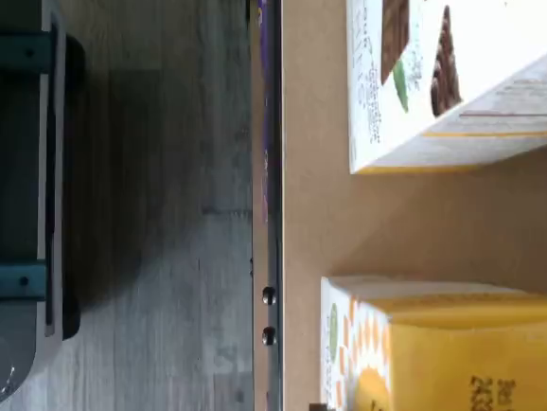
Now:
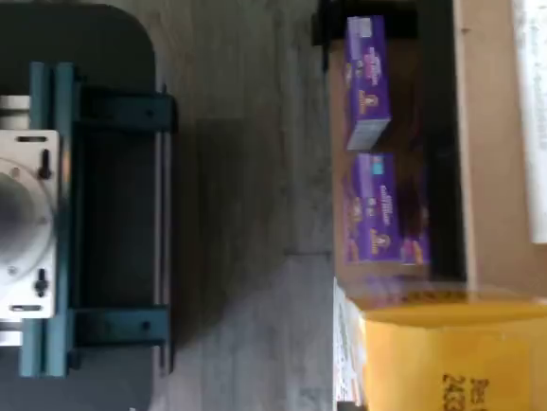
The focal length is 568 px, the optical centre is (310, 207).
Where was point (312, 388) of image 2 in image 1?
[230, 348]
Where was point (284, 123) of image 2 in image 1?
[204, 75]
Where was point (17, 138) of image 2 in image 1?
out of view
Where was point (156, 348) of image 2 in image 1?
[41, 305]
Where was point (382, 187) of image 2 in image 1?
hidden
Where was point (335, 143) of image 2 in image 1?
[255, 97]
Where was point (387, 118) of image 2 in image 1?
hidden
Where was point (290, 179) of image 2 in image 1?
[210, 134]
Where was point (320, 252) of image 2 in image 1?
[240, 210]
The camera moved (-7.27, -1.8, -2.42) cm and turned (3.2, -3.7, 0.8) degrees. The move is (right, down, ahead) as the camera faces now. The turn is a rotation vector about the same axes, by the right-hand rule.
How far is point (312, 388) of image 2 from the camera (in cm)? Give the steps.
In image 1: (230, 348)
Lens distortion: small
With the camera's turn undone = (230, 348) rotated by (-3.2, 3.7, -0.8) degrees = (268, 382)
Disparity in x = 268 - 312 = -44 px
Pixels from centre = 268 - 310 = -42 px
Depth = (focal length * move right - pixels from centre * move ahead) / disparity = (568 * (-7.27) - (-42) * (-2.42)) / (-44) = (-4129.36 - 101.64) / (-44) = -4231 / (-44) = 96.2 cm
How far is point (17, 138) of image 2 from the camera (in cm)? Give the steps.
In image 1: out of view, so can't triangulate
Estimated depth ≈ 58.5 cm
